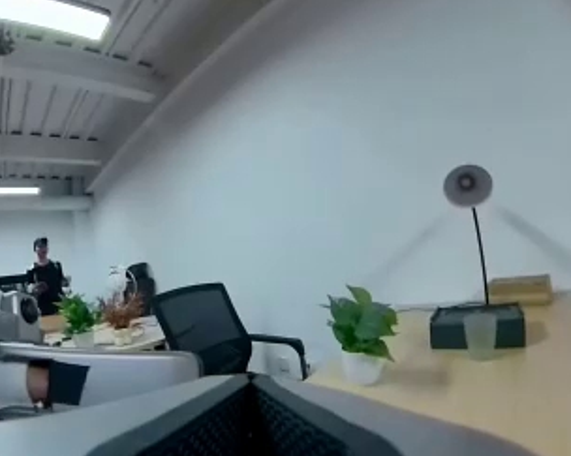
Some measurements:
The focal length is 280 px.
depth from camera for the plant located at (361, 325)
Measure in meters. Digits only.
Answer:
0.5
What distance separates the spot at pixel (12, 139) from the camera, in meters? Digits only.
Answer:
2.5
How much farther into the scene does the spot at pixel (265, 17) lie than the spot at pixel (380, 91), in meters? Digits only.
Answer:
0.4
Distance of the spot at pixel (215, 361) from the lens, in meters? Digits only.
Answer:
1.2
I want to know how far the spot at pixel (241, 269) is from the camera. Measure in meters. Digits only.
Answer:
1.9
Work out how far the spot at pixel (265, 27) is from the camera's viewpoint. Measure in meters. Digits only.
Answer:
1.7
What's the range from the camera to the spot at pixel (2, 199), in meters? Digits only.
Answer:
3.1
